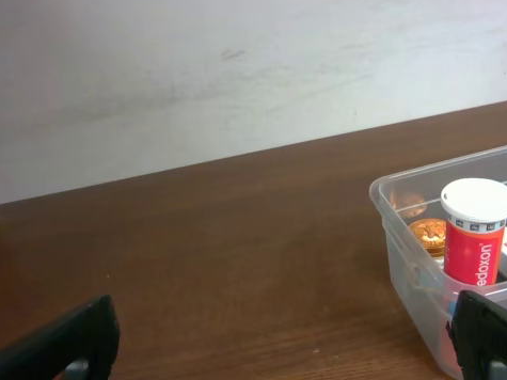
L/R offset to the white cap from the tips?
0.096 metres to the right
How far ahead along the tool axis is the white cap from the TCP?
about 0.083 metres
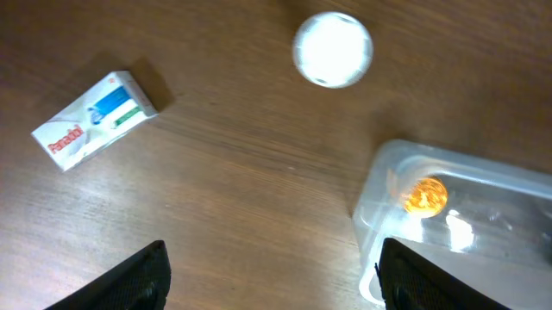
L/R offset to the container at (486, 239) from the tips?
0.241 metres to the right
How far ahead along the tool axis is the container at (486, 239) from the TCP?
about 0.173 metres
